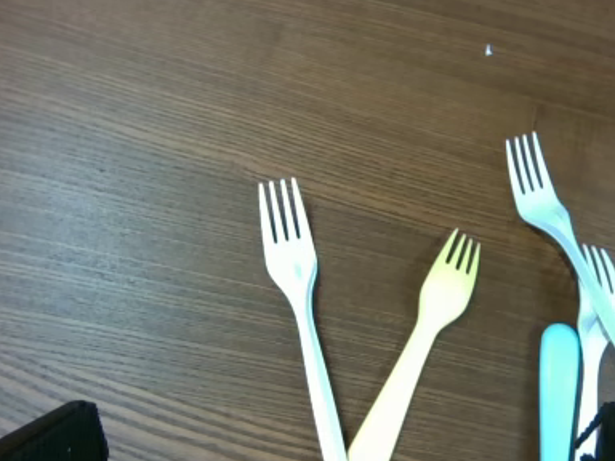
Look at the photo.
Prompt: If the cream fork located at (446, 290) rolls and bumps the plain white fork located at (290, 255), does the plain white fork located at (290, 255) get pushed right or left as the camera sees it?
Response: left

Prompt: If a scanner bar swept this photo starting at its right side, which would it pass over sooner, the cream fork located at (446, 290) or the plain white fork located at (290, 255)?
Response: the cream fork

